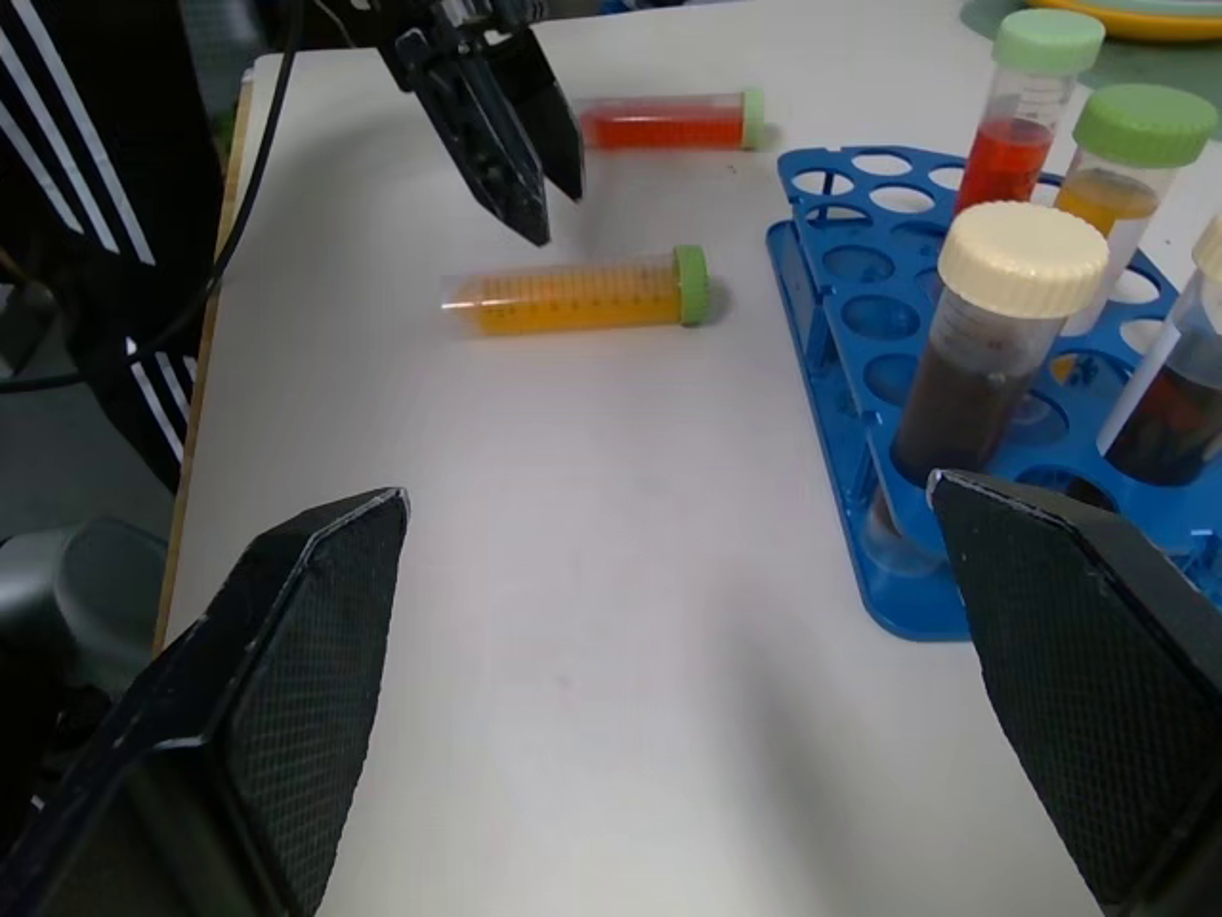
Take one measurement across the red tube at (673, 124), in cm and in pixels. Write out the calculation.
True size ≈ 3.0 cm
Edge pixels: (673, 98), (673, 149)
Size in the image = 149 − 98 = 51 px
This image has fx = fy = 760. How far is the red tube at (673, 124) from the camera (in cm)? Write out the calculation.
Depth = focal length × true size / size in the image = 760 × 3.0 / 51 = 44.7 cm
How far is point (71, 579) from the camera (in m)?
0.393
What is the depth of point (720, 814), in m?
0.197
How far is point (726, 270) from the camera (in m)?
0.371
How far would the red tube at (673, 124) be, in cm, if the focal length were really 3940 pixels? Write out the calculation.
Depth = focal length × true size / size in the image = 3940 × 3.0 / 51 = 231.8 cm
